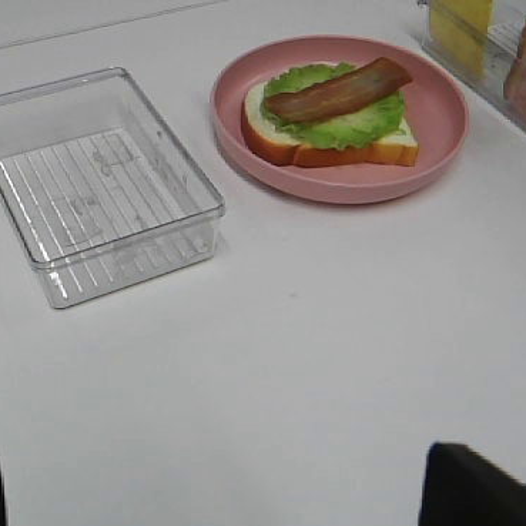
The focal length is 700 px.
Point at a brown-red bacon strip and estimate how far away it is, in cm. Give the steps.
Location: (338, 96)
Edges: (334, 79), (346, 113)
Size in pixels = √((346 - 334)² + (113 - 79)²) = 36 px
Real size ≈ 3.1 cm
Distance = focal length · real size / size in pixels = 700 · 3.1 / 36 = 60.3 cm
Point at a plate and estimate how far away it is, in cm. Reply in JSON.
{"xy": [436, 107], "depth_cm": 59.7}
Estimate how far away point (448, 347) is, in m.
0.46
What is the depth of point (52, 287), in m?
0.46
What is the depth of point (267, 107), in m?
0.57
